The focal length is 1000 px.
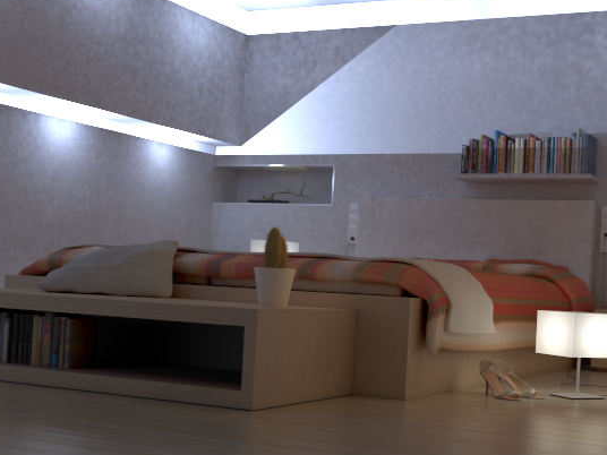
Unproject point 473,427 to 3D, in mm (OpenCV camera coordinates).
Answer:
(492, 578, 2854)

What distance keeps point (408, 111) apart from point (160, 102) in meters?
1.66

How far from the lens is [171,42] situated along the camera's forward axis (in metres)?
6.86

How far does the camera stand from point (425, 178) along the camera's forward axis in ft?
22.3

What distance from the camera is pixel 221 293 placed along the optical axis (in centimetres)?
389

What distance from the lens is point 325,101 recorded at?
285 inches

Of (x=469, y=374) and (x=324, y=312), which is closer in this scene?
(x=324, y=312)

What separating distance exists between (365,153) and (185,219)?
4.60 ft

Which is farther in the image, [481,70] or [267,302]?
[481,70]

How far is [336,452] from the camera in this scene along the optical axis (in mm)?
2342

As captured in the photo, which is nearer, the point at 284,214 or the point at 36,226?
the point at 36,226

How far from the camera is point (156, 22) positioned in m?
6.73

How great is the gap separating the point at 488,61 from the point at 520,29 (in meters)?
0.29

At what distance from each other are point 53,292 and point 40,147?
8.18ft

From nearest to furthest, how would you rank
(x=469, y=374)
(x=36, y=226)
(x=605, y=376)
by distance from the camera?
(x=469, y=374), (x=605, y=376), (x=36, y=226)

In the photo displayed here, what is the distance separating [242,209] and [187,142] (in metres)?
0.63

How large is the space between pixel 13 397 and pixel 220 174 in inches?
186

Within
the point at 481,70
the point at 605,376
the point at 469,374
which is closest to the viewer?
the point at 469,374

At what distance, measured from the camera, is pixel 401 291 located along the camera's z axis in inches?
144

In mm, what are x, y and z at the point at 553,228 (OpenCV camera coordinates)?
(1568, 1, 6207)

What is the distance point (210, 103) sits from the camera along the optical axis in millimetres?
7243

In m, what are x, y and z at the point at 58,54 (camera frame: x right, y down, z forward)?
(-1.39, -0.99, 5.99)

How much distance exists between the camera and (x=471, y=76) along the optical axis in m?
6.68
